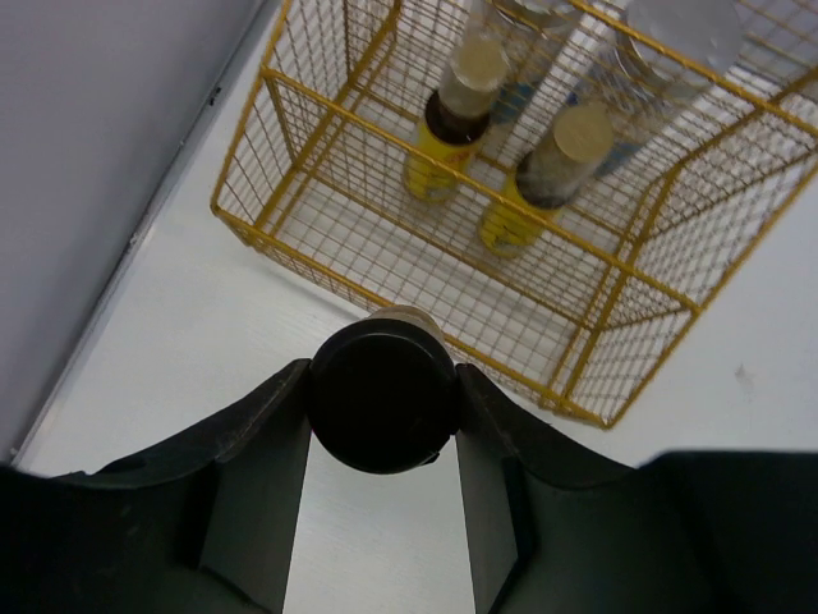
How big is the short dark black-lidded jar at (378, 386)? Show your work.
True size ≈ 4.2 cm
Edges: (356, 322), (408, 469)
Size in the image = √((408 − 356)² + (469 − 322)²) = 156 px
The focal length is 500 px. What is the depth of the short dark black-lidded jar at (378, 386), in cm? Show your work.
Distance from the camera = focal length × true size ÷ size in the image = 500 × 4.2 ÷ 156 = 13.5 cm
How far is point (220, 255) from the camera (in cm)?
39.2
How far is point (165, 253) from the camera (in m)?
0.39
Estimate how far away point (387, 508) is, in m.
0.37
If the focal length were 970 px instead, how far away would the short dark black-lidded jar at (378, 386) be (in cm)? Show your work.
Distance from the camera = focal length × true size ÷ size in the image = 970 × 4.2 ÷ 156 = 26.1 cm
